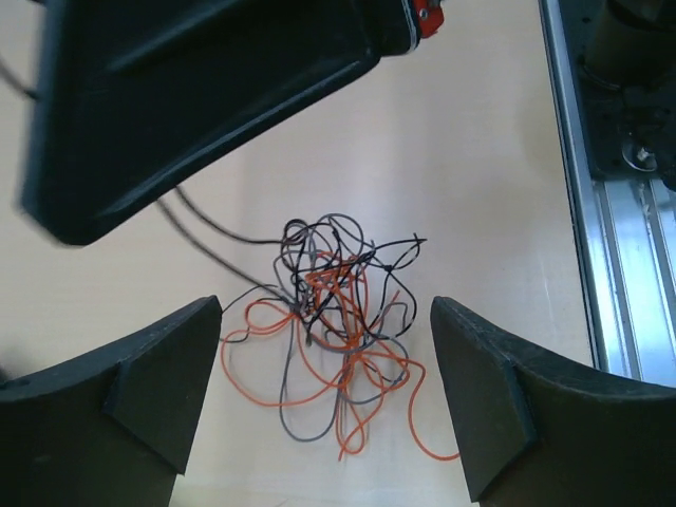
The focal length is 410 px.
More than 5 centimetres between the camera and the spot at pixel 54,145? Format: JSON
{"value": true}

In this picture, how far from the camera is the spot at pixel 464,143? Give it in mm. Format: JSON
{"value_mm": 343}

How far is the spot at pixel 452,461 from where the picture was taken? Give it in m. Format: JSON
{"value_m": 0.267}

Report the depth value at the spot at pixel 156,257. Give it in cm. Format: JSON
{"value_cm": 37.1}

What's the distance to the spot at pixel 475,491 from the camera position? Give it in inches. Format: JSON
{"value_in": 4.2}

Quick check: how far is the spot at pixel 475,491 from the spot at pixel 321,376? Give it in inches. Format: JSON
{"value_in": 8.1}

